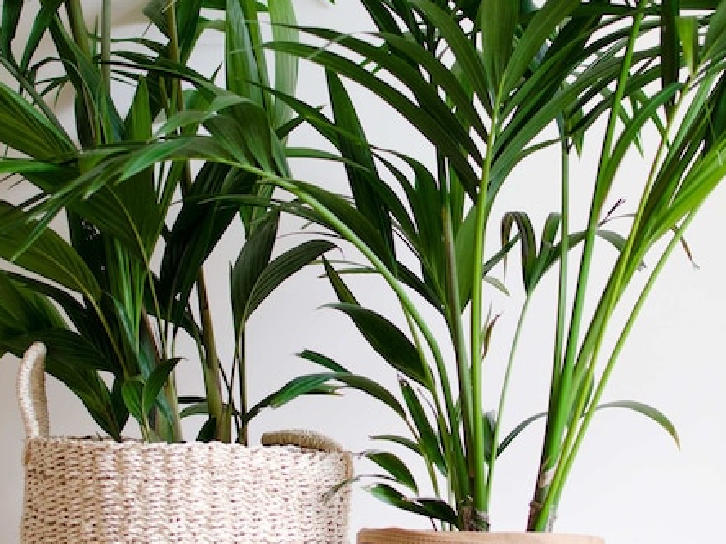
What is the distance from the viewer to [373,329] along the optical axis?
3.13ft

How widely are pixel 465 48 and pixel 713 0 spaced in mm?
241

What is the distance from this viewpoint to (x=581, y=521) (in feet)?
4.17

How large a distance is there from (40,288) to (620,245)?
53 cm

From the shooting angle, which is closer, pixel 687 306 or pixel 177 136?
pixel 177 136

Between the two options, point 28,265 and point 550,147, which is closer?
point 28,265

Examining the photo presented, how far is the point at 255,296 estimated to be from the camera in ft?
3.44

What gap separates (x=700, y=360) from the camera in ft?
4.24

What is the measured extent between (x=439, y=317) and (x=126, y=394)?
50 cm

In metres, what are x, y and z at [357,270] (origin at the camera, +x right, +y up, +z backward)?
(-0.01, 0.00, -1.05)

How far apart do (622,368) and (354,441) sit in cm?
34

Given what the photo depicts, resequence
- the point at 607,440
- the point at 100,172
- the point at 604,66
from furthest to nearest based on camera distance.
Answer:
the point at 607,440, the point at 604,66, the point at 100,172

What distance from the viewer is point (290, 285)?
4.35 ft

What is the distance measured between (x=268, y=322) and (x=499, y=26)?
0.64 metres

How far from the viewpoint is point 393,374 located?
132 cm

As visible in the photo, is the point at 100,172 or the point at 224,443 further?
the point at 224,443

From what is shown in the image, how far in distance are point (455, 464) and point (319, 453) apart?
131 mm

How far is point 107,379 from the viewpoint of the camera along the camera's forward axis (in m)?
1.38

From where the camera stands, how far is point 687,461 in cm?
128

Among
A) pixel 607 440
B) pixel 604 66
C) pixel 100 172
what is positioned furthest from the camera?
pixel 607 440

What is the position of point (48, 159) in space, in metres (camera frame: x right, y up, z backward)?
(-0.24, 0.09, -0.83)

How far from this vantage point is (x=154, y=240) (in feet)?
3.12

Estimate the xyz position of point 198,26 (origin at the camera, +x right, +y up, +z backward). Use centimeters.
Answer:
(-18, 26, -115)
